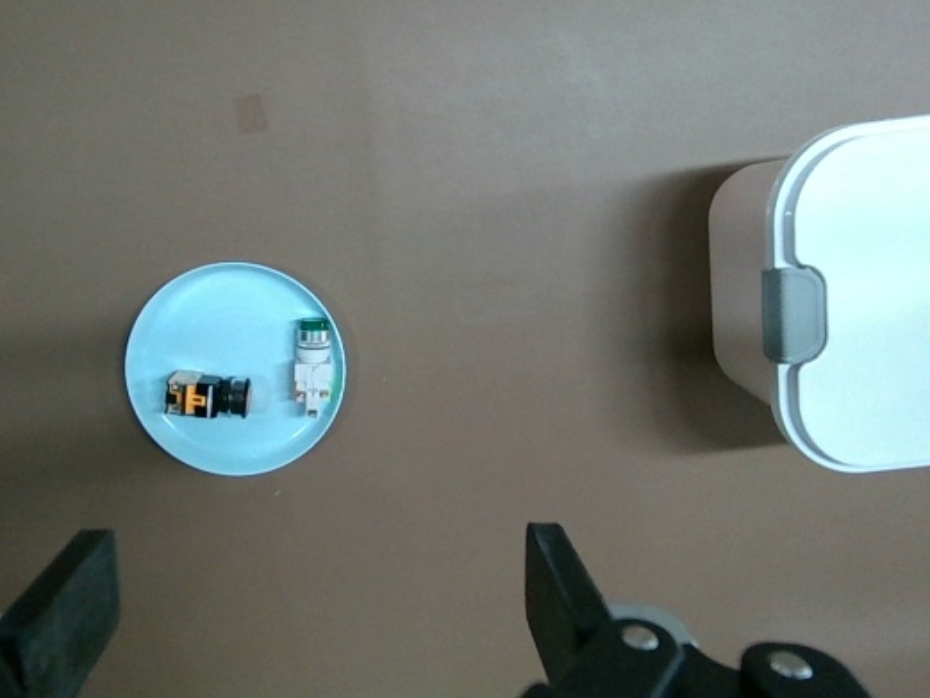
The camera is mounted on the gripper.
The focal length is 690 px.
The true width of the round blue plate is 18.8 centimetres.
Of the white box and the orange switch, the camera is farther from the orange switch.
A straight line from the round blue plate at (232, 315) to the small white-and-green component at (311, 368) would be 8.4 centimetres long.
